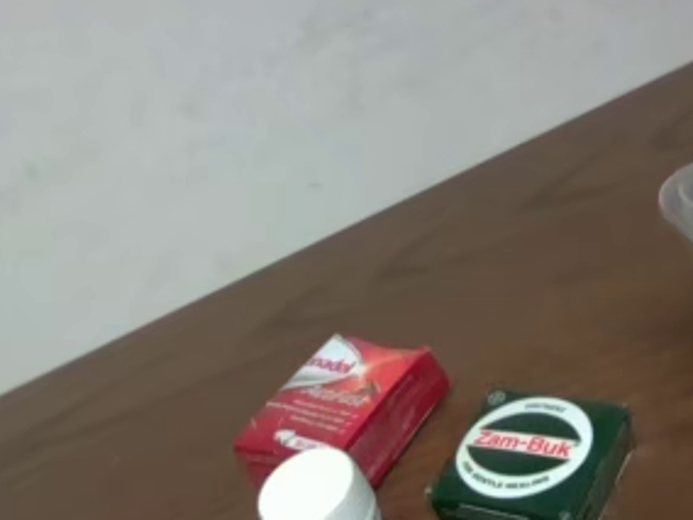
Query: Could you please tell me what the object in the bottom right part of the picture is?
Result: It is a dark green box labelled Zam-Buk.
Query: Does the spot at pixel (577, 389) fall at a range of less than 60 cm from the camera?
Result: yes
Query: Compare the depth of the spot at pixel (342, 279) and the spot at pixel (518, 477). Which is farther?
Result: the spot at pixel (342, 279)
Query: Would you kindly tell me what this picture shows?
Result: It shows a red box, a green Zam-Buk box and a white-topped item on a brown surface beside a pale wall, with part of a clear object at the right edge.
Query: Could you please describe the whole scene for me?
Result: A brown wooden-looking surface meets a pale, plain wall that fills the upper left of the view. Near the bottom are a red box, a dark green Zam-Buk box and something with a round white top. Part of a clear, see-through item is also visible at the right edge.
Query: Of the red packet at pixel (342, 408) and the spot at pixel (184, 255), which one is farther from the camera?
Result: the spot at pixel (184, 255)
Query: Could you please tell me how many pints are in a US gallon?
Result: There are eight US pints in one US gallon.
